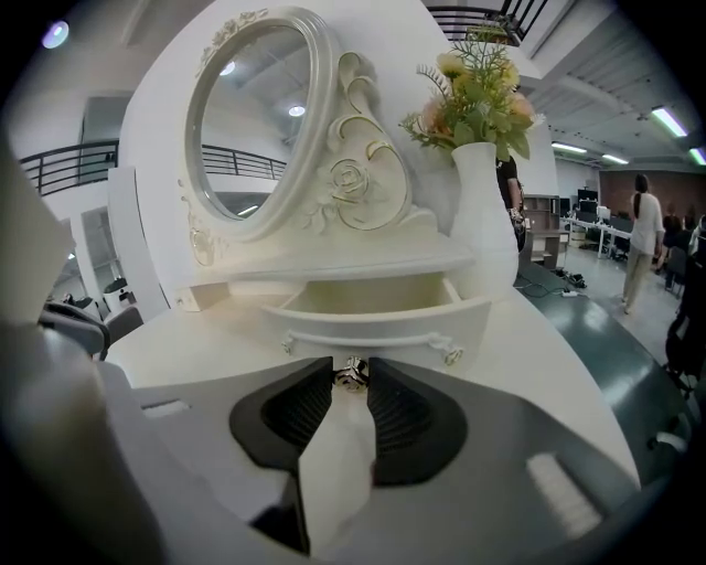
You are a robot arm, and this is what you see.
camera to point (442, 339) distance pls
Measure in millimetres.
=> 98mm
camera to point (355, 267) distance pls
Measure in millimetres.
=> 153mm
camera to point (225, 214) distance pls
Measure in millimetres.
=> 381mm
camera to point (302, 394) distance pls
Measure in millimetres.
=> 71mm
camera to point (462, 209) distance pls
Measure in millimetres.
=> 199mm
camera to point (391, 232) distance pls
Measure in millimetres.
=> 262mm
